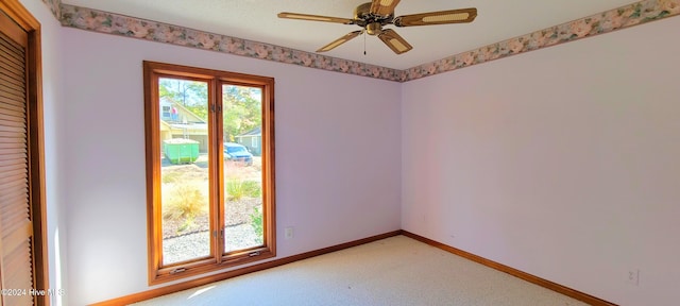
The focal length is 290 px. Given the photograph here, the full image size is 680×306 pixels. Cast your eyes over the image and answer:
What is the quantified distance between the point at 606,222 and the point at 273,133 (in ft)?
9.89

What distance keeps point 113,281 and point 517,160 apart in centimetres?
374

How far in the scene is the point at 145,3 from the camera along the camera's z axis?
83.4 inches

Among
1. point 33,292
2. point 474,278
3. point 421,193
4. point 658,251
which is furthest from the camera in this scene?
point 421,193

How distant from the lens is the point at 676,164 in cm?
202

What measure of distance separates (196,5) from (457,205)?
3269 millimetres

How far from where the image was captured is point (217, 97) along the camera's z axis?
2.78 metres

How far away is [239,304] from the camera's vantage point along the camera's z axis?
2404 mm

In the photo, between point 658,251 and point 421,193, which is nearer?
point 658,251

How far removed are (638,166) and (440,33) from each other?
1.84m

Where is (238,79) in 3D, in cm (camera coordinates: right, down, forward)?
(-99, -72, 286)

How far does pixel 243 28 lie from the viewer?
2.57 m

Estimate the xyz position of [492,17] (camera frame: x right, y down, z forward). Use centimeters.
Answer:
(123, -110, 237)

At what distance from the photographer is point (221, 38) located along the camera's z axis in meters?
2.75

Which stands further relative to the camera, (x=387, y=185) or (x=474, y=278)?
(x=387, y=185)

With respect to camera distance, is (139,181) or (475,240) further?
(475,240)

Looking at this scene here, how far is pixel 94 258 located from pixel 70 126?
3.36ft

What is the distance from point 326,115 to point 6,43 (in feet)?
8.21

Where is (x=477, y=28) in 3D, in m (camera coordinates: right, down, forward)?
(1.21, -1.10, 2.58)

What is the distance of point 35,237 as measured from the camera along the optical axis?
167cm

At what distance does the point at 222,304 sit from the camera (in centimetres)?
240

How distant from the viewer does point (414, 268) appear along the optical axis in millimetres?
3076

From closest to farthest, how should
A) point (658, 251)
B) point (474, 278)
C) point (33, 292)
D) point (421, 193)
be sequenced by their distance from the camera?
1. point (33, 292)
2. point (658, 251)
3. point (474, 278)
4. point (421, 193)
